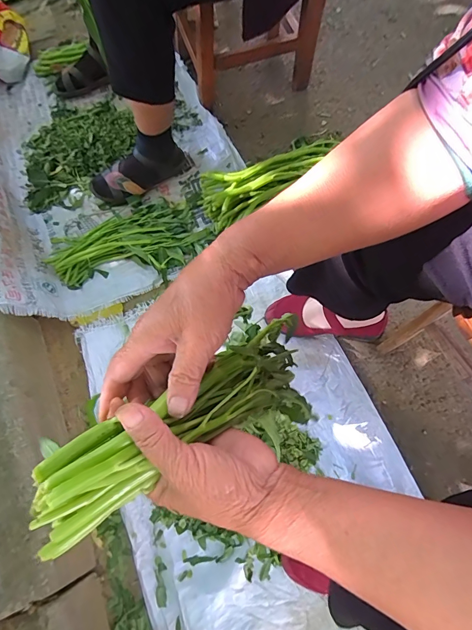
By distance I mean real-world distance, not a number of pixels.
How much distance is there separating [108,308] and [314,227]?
0.607m

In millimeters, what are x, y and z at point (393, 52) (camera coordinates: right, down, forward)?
(444, -737, 1047)

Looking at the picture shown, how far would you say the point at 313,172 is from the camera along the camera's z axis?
0.903ft

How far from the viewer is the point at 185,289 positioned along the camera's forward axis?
0.251 m

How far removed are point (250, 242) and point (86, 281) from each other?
666 millimetres

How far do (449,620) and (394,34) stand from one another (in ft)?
4.447

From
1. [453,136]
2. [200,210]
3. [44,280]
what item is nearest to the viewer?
[453,136]

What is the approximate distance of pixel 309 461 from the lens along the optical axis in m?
0.669

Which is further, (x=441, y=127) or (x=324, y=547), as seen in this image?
(x=441, y=127)

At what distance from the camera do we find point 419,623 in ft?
0.641

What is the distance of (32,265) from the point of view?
0.779 m

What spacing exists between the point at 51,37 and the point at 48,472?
1.419m

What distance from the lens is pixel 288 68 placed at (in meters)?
1.037

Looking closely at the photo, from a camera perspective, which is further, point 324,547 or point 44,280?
point 44,280

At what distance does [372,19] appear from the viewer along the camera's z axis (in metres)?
1.090

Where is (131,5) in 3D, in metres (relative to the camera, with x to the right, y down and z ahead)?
(-0.174, -0.514, 0.616)

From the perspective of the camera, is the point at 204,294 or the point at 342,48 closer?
the point at 204,294

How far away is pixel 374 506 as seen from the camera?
0.229m

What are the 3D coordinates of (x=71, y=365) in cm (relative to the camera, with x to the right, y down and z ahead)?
(-34.6, 10.7, 76.4)

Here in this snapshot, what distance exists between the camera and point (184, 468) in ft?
0.743

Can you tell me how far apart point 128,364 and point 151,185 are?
0.735 m

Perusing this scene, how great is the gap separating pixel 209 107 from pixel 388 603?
104.5cm

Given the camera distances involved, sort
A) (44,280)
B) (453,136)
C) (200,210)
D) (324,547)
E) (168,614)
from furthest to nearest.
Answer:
(200,210), (44,280), (168,614), (453,136), (324,547)
